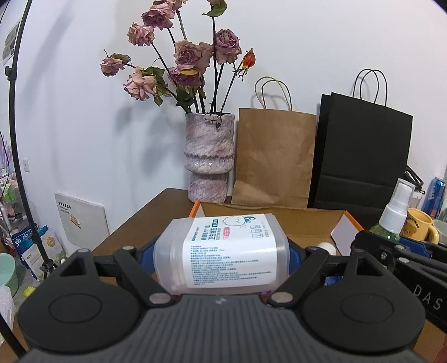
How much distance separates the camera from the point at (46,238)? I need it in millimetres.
Roughly 935 millimetres from the viewpoint.

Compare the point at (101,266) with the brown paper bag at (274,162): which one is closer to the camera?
I'd say the point at (101,266).

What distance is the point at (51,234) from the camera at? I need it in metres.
About 0.979 metres.

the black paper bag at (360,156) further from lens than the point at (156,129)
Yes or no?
no

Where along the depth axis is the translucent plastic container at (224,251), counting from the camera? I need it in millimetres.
96 millimetres from the camera.

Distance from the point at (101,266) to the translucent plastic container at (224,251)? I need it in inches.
It comes to 2.4 inches.

